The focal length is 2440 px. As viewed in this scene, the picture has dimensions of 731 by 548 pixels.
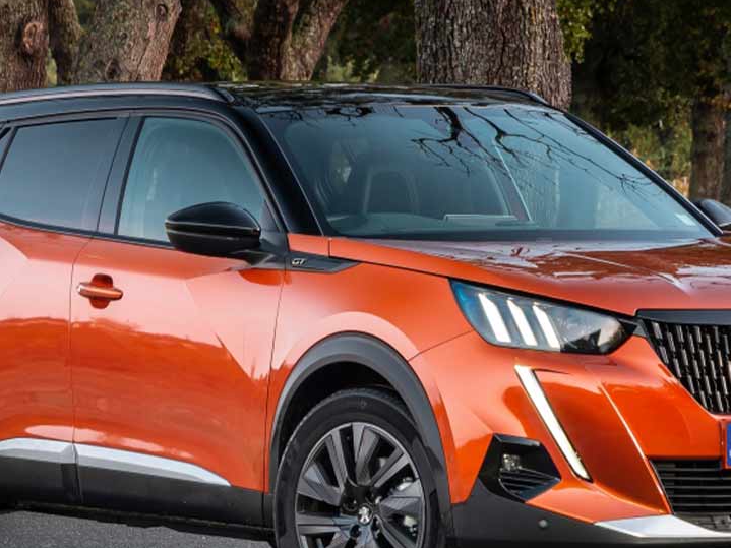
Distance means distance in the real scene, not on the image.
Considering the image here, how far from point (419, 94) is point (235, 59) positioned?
2241 cm

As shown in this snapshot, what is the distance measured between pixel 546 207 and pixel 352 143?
0.71 m

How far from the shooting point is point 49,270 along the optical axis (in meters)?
8.87

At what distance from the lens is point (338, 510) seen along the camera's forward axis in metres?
7.68

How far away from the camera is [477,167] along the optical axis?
338 inches

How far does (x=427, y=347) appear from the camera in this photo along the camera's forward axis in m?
7.34

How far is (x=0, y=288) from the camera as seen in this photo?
9.11 meters

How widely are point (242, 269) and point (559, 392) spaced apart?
142 cm

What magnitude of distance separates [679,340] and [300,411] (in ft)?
4.38

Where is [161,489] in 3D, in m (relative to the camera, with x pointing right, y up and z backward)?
(-0.70, -0.74, -8.34)

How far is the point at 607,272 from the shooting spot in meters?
7.39

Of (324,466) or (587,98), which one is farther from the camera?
(587,98)

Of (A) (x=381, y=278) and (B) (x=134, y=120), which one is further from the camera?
(B) (x=134, y=120)

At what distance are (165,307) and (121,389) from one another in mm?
385

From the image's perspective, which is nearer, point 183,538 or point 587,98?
point 183,538

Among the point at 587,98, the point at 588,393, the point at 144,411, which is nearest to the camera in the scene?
the point at 588,393

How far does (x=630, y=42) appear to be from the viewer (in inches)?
1612

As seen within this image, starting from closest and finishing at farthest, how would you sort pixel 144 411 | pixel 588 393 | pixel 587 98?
pixel 588 393 < pixel 144 411 < pixel 587 98

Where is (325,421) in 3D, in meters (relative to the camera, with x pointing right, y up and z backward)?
(-0.12, -0.46, -7.68)

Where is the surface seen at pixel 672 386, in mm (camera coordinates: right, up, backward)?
(898, -330, -7158)

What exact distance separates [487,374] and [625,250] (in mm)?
959

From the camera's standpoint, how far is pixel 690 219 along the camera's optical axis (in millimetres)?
8883

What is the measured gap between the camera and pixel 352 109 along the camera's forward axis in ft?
28.7
